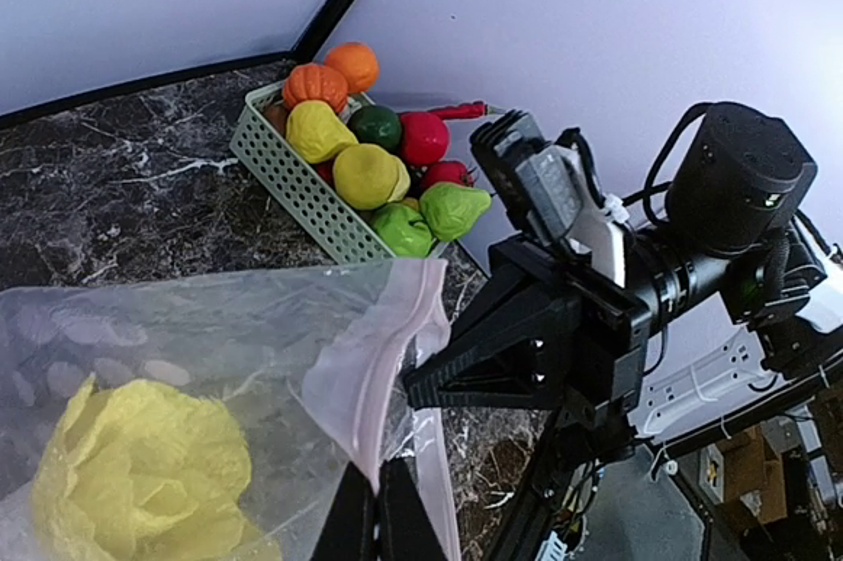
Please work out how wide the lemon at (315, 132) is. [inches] My estimate is 2.4in.
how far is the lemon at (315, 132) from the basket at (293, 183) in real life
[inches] 2.8in or so.
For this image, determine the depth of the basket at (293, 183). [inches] Estimated at 22.8in.
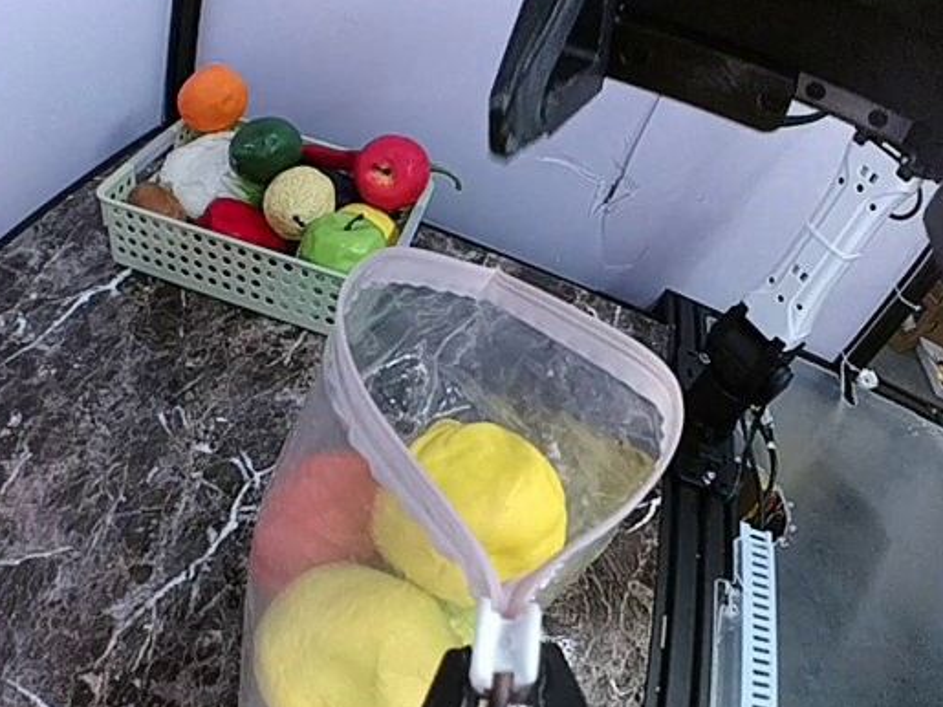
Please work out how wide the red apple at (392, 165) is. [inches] My estimate is 2.9in.
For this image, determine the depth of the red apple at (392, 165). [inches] Estimated at 22.9in.
